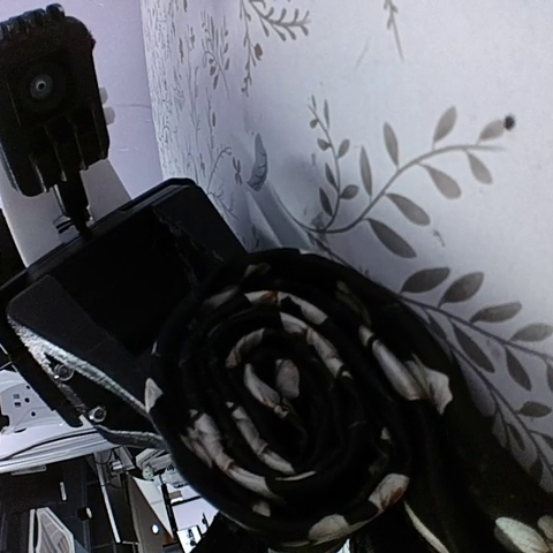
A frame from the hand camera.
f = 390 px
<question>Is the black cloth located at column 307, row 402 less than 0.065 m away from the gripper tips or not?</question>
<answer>Yep</answer>
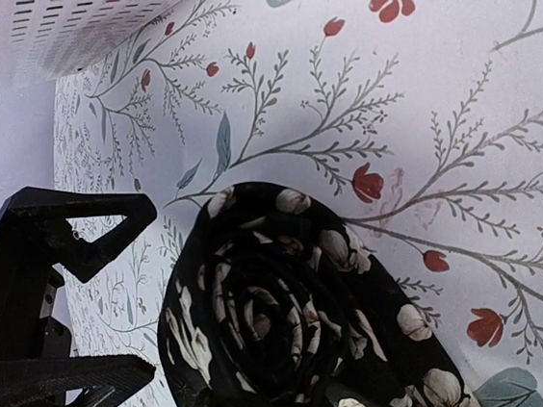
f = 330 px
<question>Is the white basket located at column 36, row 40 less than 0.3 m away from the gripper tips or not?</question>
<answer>Yep</answer>
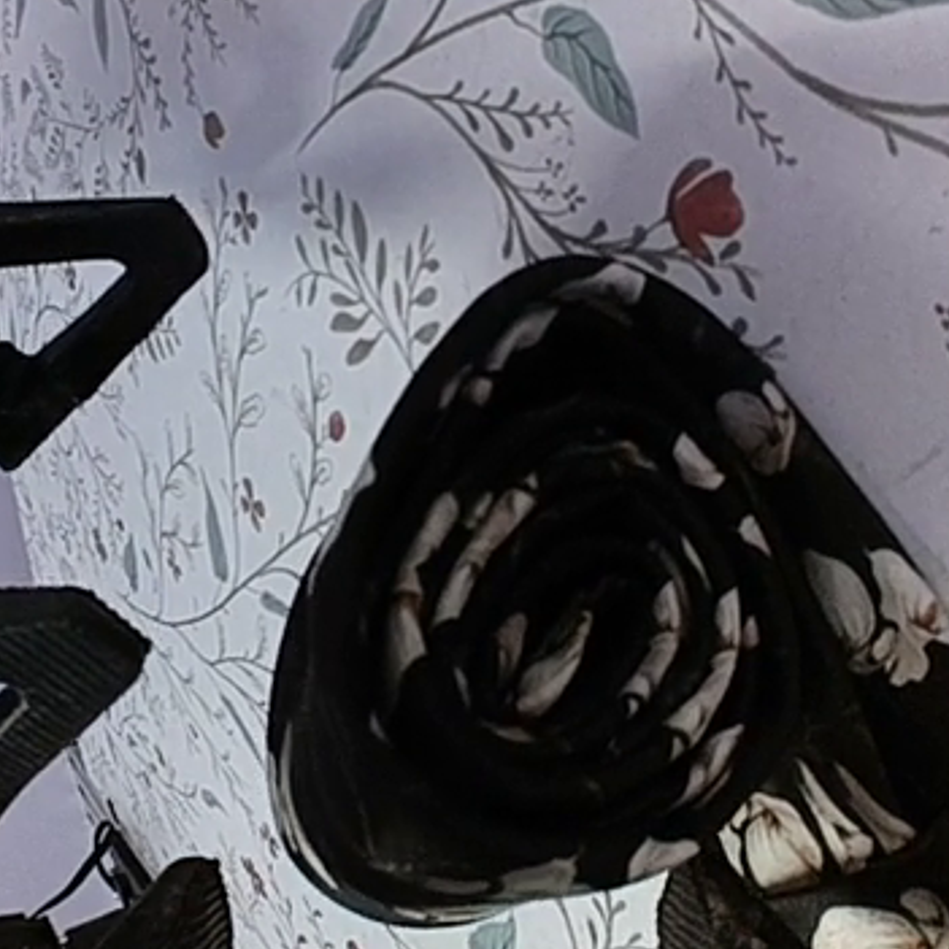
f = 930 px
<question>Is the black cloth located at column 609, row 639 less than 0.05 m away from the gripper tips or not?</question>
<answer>Yep</answer>
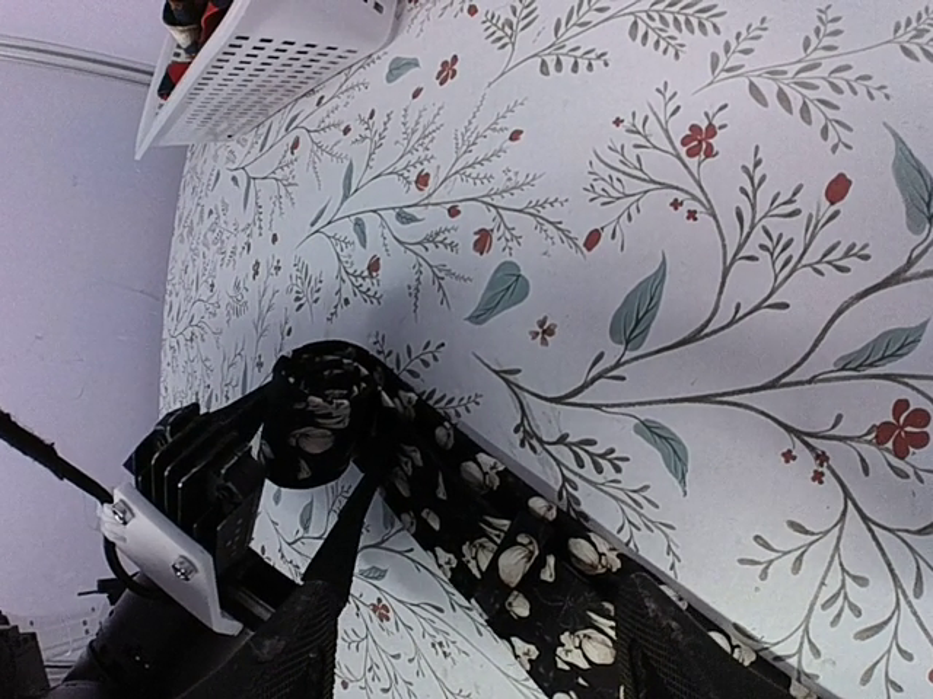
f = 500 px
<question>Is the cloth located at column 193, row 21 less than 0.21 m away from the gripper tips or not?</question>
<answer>Nope</answer>
